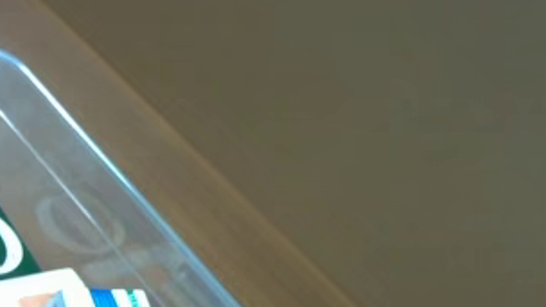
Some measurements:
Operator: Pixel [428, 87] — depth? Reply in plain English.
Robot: It's about 60.4 centimetres away.
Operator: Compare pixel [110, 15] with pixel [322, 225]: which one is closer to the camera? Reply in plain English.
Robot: That's pixel [322, 225].
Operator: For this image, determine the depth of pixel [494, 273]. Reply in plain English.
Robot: Depth: 58.4 centimetres.
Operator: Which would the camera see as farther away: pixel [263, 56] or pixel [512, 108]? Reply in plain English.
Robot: I'd go with pixel [263, 56].
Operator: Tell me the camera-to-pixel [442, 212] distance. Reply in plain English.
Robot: Close to 60.2 centimetres.
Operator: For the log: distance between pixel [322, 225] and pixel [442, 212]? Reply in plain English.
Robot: roughly 13.3 centimetres
